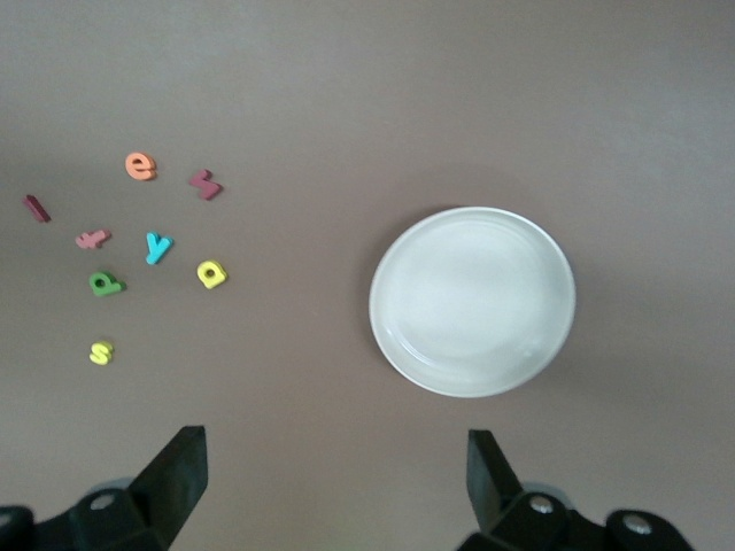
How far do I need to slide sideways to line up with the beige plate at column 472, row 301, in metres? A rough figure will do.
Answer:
right by 0.12 metres
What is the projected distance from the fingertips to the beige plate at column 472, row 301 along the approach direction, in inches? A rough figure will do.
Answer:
about 11 inches
